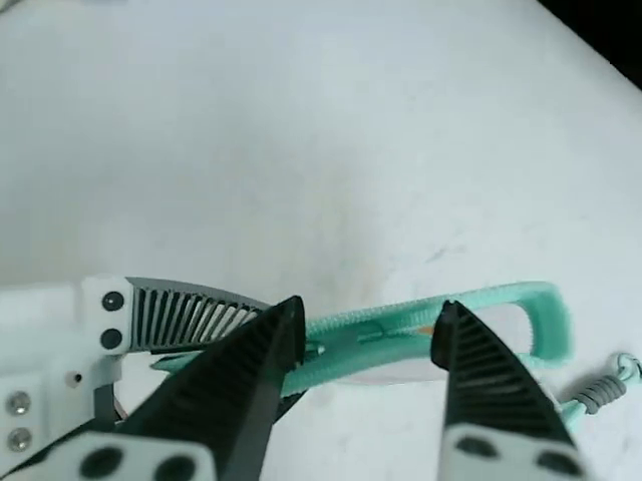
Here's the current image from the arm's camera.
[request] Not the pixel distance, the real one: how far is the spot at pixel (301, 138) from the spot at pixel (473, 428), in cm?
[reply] 31.0 centimetres
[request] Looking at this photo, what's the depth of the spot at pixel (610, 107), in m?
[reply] 0.389 metres
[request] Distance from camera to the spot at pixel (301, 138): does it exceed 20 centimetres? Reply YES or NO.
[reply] YES
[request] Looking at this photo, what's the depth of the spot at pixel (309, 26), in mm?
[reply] 392 millimetres
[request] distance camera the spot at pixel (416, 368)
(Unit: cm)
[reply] 32.7 centimetres
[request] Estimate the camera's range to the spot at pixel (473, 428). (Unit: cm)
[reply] 8.0 centimetres
